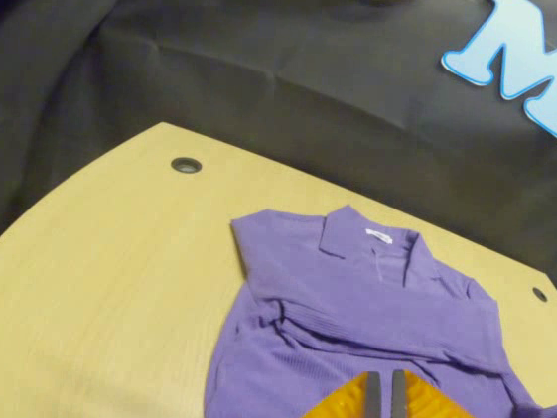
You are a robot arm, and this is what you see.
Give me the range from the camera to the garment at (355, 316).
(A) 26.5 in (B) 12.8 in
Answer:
(B) 12.8 in
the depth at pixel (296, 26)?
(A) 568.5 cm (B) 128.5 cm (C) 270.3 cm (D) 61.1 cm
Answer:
(D) 61.1 cm
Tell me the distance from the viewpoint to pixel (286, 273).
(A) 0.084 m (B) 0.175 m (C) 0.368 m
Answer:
(C) 0.368 m
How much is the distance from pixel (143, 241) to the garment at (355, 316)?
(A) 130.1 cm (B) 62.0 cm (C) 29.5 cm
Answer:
(C) 29.5 cm
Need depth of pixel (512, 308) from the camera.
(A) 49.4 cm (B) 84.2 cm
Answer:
(A) 49.4 cm
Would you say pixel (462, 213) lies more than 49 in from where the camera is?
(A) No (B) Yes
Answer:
(A) No
